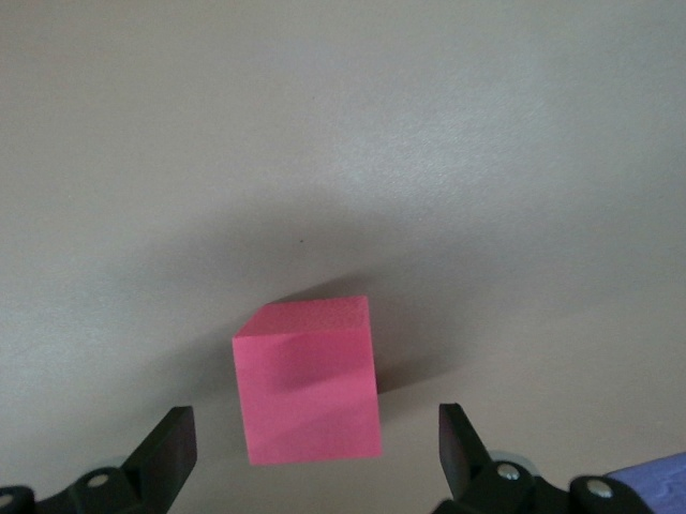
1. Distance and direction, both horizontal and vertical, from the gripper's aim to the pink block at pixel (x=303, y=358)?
0.7 cm to the left, then 1.6 cm up
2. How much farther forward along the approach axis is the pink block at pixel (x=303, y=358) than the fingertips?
1.5 cm
